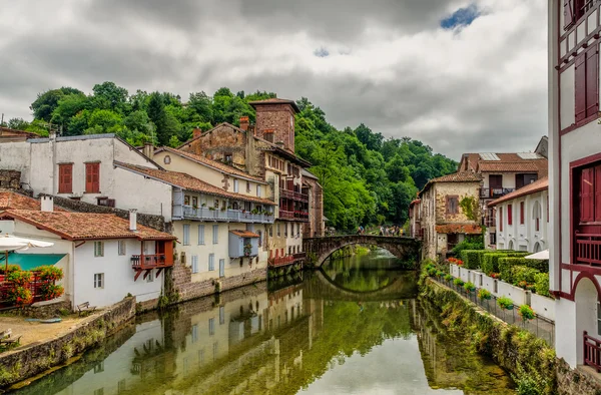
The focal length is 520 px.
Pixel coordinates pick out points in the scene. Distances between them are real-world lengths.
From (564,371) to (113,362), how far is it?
14.1 metres

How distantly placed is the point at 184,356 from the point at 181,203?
488 inches

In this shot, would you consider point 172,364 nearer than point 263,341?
Yes

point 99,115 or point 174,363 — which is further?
point 99,115

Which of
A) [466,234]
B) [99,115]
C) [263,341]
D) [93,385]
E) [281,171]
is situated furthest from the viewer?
[99,115]

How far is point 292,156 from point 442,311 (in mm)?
27808

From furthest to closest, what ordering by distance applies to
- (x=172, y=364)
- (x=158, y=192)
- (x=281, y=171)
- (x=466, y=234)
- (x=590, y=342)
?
(x=281, y=171), (x=466, y=234), (x=158, y=192), (x=172, y=364), (x=590, y=342)

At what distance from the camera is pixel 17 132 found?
36.4 m

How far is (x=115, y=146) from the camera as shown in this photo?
31.5m

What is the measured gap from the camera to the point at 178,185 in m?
30.5

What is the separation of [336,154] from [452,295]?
174ft

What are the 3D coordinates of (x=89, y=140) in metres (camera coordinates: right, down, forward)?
(-12.92, -3.47, 31.81)

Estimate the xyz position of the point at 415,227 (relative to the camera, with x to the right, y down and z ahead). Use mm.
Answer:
(15352, 3955, 69500)

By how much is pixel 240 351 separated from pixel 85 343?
5835 mm

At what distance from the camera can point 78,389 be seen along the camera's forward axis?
15.3 meters

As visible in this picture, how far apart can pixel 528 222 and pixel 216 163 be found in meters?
23.6

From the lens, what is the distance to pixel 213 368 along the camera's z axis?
18.2 m

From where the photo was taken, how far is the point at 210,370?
58.8 feet

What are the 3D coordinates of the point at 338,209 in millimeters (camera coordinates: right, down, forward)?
(5566, 1707, 76938)

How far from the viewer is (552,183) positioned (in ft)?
44.3

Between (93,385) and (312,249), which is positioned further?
(312,249)

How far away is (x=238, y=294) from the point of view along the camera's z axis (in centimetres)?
3659

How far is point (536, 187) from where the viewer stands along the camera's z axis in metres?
26.3
